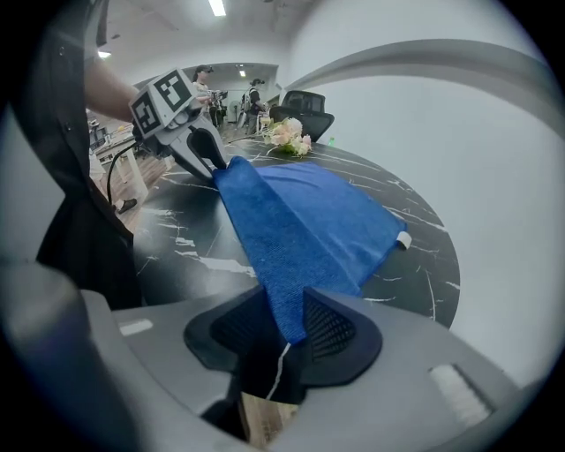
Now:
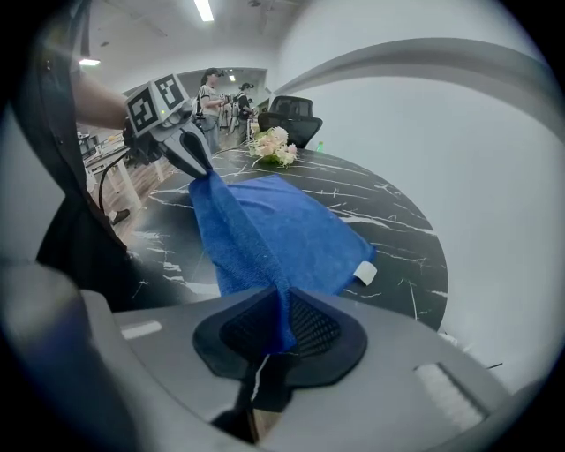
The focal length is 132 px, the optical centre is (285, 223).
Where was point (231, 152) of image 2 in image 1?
[244, 141]
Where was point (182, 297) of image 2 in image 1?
[194, 273]
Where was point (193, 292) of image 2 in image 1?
[208, 268]
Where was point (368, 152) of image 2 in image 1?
[379, 150]
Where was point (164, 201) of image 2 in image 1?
[177, 182]
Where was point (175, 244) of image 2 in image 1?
[189, 221]
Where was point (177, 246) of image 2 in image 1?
[192, 222]
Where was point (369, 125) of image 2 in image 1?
[381, 123]
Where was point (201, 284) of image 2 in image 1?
[218, 260]
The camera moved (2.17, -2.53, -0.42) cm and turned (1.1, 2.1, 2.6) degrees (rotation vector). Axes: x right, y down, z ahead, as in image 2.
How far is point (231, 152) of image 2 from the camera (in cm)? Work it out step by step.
Match in image 1: (244, 141)
Lens distortion: too large to triangulate
Depth ≈ 48.9 cm
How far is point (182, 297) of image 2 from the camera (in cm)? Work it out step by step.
Match in image 1: (194, 273)
Lens distortion: too large to triangulate
Depth ≈ 11.3 cm
